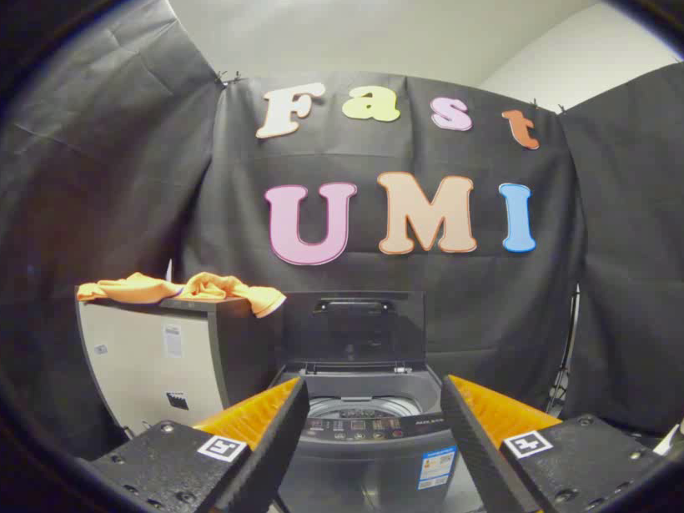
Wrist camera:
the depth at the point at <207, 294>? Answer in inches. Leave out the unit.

16.0

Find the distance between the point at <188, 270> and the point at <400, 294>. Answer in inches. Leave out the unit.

30.8

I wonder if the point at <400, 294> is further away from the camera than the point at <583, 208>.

No.

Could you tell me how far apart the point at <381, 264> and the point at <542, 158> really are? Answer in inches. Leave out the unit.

39.7

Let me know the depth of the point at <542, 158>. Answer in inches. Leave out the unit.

38.3

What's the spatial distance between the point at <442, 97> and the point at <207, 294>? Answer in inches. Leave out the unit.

51.6

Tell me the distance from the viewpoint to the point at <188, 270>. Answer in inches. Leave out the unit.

36.7

